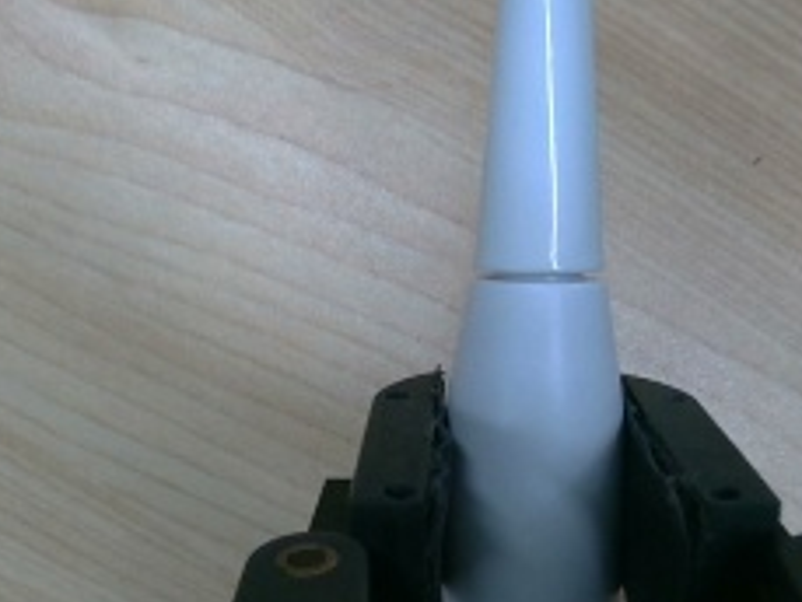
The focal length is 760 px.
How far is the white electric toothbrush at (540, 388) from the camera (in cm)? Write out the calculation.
True span ≈ 2.0 cm
Edge pixels: (451, 386), (619, 390)
Apparent span = √((619 - 451)² + (390 - 386)²) = 168 px
Distance = focal length × true span / apparent span = 760 × 2.0 / 168 = 9.0 cm
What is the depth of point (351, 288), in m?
0.142
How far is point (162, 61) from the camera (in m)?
0.143
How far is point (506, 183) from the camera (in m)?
0.085
